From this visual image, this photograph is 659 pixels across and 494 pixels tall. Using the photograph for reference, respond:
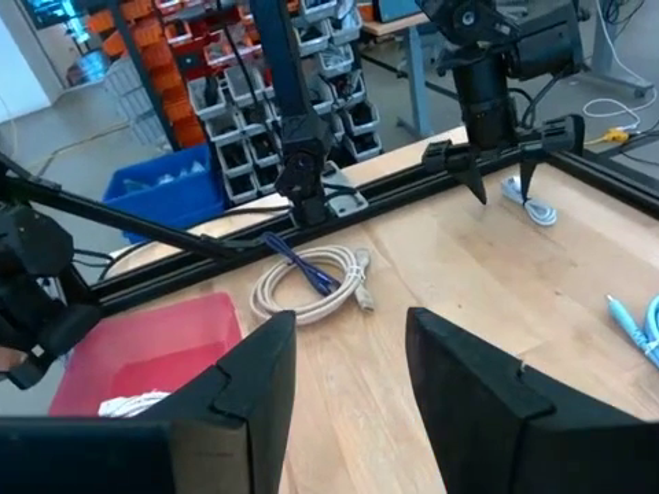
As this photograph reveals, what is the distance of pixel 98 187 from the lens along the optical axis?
3.349 meters

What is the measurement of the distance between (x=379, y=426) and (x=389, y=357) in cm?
7.9

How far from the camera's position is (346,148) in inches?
97.69

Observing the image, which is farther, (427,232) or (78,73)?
(78,73)

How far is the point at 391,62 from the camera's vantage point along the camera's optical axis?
4273 millimetres

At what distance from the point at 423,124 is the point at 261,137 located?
1072 mm

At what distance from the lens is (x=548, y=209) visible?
1.945 ft

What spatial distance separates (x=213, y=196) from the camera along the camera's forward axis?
225.6cm

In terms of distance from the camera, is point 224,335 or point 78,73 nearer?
point 224,335

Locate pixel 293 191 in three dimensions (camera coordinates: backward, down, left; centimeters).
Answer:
(-62.4, -7.9, 5.3)

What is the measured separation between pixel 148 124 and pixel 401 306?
2.559 metres

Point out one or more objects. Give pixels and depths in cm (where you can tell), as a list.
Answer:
- tabletop (485, 297): 50.6 cm
- red tray (146, 360): 54.4 cm
- beige cable (312, 286)

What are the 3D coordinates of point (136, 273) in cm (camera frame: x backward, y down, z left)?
(-66.8, 4.2, 30.1)

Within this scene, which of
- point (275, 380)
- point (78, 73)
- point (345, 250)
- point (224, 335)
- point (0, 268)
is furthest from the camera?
point (78, 73)

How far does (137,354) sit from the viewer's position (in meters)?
0.548

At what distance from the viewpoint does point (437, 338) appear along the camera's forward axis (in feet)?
0.281

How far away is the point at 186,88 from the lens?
7.977 ft

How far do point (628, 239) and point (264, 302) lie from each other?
0.438m
